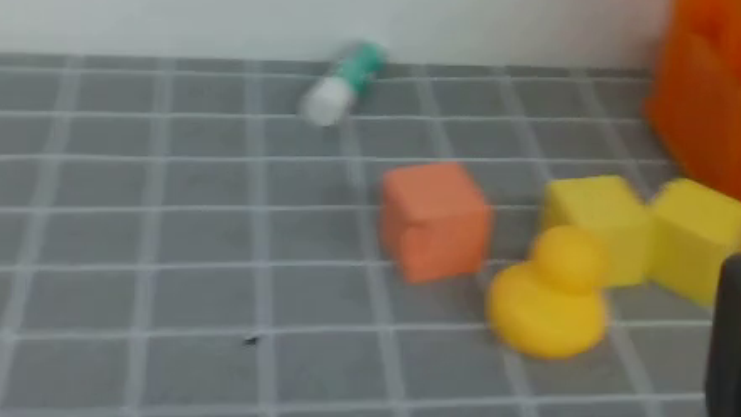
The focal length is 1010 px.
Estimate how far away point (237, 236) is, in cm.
49.0
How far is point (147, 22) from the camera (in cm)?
62.7
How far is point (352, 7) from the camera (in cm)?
63.2
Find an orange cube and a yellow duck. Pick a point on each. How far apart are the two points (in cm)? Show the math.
Orange cube: at (434, 209), depth ≈ 45.7 cm
Yellow duck: at (546, 310), depth ≈ 43.0 cm
Difference in the image plane ≈ 6.0 cm
Depth difference = 45.7 - 43.0 = 2.7 cm
Straight-line distance = sqrt(difference in the image plane^2 + depth difference^2) = sqrt(6.0^2 + 2.7^2) = 6.6 cm
